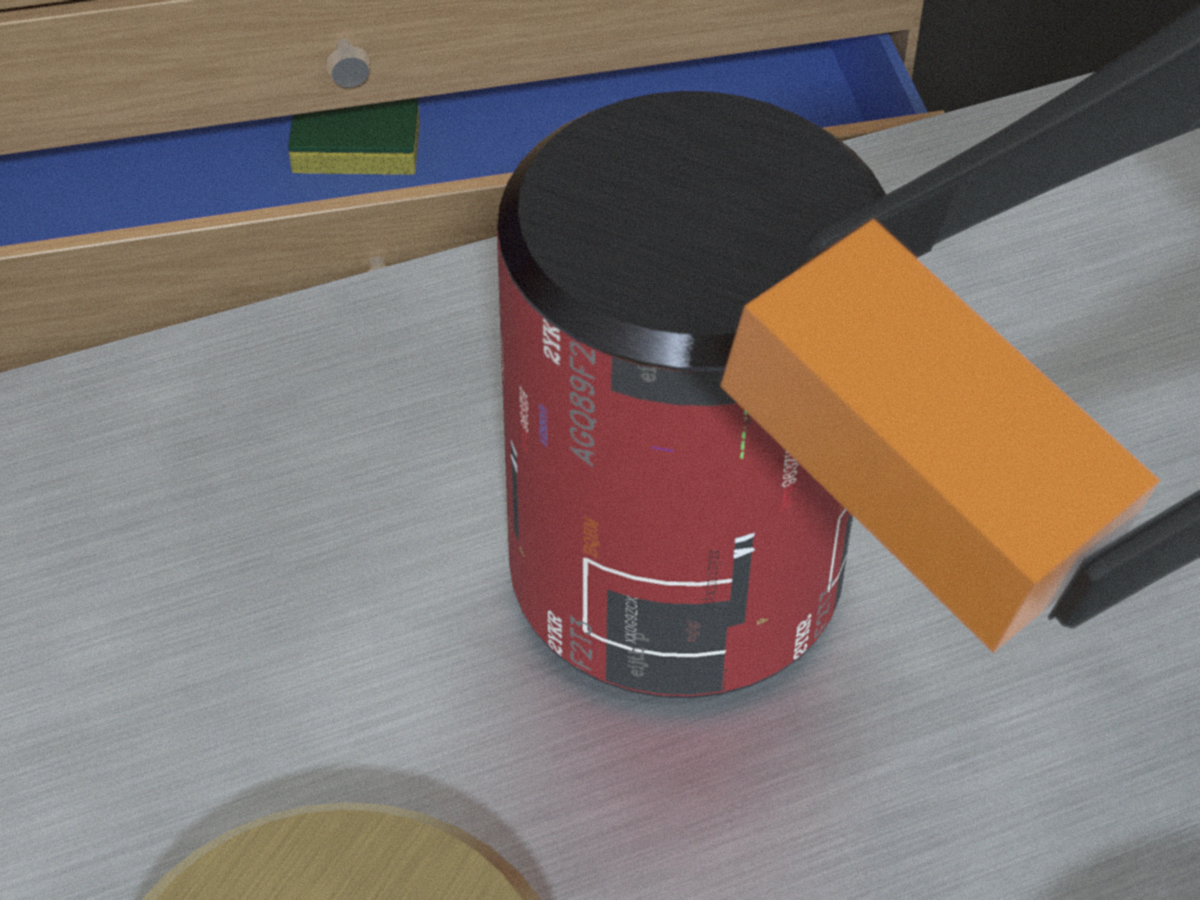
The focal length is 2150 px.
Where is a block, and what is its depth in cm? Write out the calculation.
Location: (933, 431)
Edges: (784, 279), (1077, 567)
Apparent size = sqrt((1077 - 784)^2 + (567 - 279)^2) = 411 px
Real size: about 5.5 cm
Distance = focal length * real size / apparent size = 2150 * 5.5 / 411 = 28.8 cm
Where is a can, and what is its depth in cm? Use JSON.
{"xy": [635, 405], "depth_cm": 38.6}
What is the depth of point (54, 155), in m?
1.56
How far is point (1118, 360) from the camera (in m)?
0.52
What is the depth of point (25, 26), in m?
1.32
